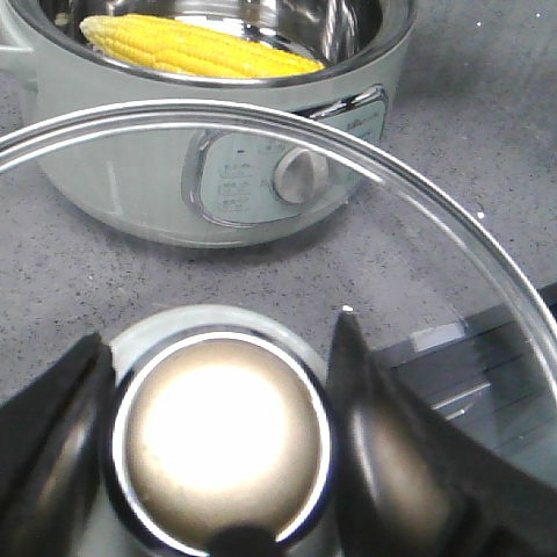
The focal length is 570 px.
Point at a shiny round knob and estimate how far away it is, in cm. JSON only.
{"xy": [221, 440], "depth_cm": 9.9}
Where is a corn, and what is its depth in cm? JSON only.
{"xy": [168, 45], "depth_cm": 36.7}
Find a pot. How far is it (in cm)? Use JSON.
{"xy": [194, 194], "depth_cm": 30.3}
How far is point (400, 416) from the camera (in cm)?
9.0
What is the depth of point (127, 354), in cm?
11.1
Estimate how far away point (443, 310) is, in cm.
35.6
